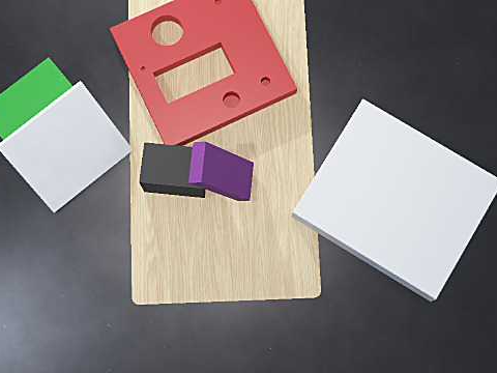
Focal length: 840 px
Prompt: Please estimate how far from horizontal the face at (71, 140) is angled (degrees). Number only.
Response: 39

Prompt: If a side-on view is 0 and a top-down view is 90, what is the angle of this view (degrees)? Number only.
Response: 78

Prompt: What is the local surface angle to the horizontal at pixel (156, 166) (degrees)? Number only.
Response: 0

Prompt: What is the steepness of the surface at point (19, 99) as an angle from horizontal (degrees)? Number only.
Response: 0

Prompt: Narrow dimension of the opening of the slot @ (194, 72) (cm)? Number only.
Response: 5

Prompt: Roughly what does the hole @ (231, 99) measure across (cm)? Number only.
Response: 2

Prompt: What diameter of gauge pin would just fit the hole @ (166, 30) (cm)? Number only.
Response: 4

